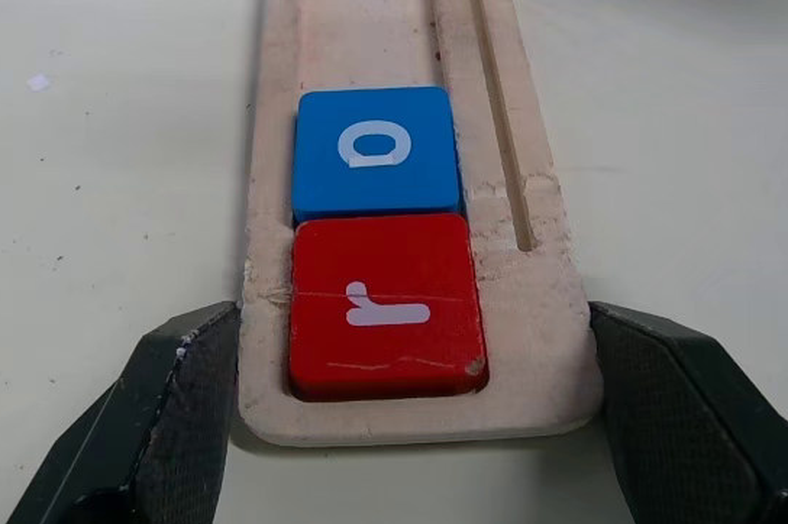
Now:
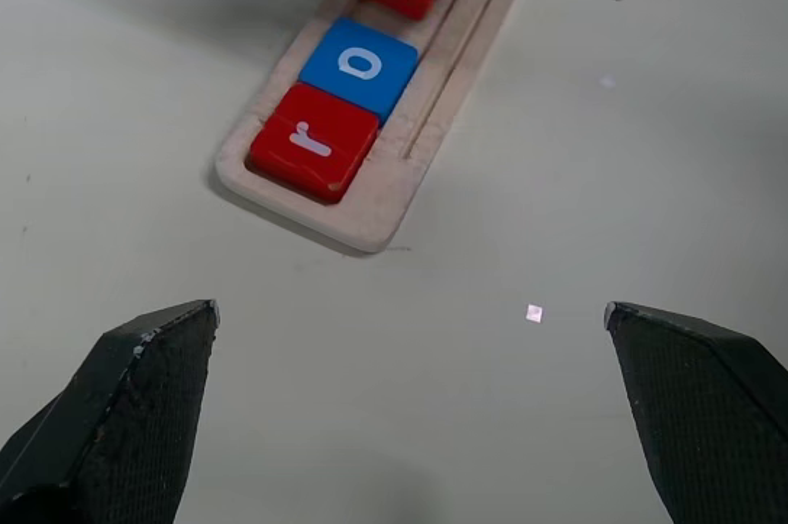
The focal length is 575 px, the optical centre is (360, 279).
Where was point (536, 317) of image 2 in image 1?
out of view
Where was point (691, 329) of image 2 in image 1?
on the gripper
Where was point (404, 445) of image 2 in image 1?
out of view
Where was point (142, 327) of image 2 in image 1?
on the gripper
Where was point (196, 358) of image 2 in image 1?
on the gripper
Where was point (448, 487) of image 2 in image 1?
out of view
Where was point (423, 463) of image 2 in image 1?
out of view
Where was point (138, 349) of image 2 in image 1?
on the gripper
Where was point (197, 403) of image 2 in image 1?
on the gripper
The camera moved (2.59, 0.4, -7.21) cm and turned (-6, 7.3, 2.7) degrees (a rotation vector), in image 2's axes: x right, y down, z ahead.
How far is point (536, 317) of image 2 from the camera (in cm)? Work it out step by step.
Match in image 1: out of view, so can't triangulate
Estimated depth ≈ 16.2 cm
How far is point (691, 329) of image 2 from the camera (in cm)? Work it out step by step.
Match in image 1: it moves with the camera, so can't triangulate
Estimated depth ≈ 8.0 cm
